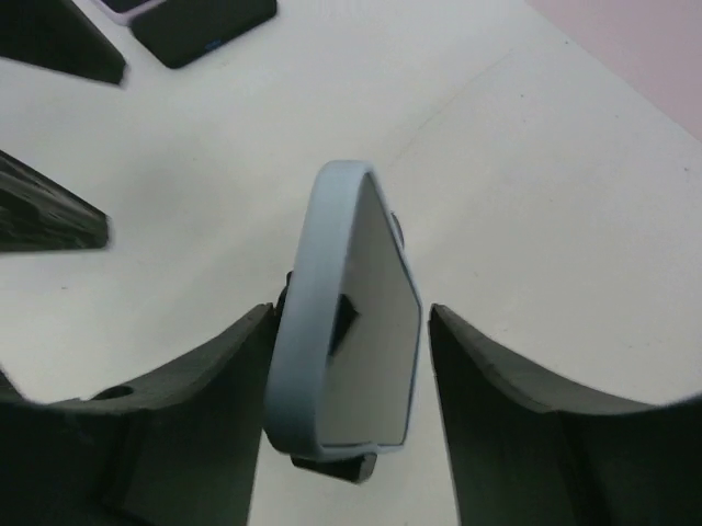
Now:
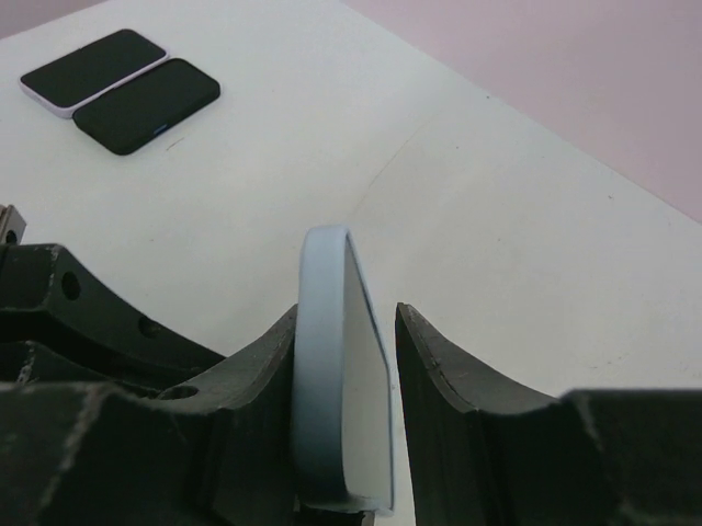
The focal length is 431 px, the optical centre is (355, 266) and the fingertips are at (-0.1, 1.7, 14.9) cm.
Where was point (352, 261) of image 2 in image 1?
[376, 202]
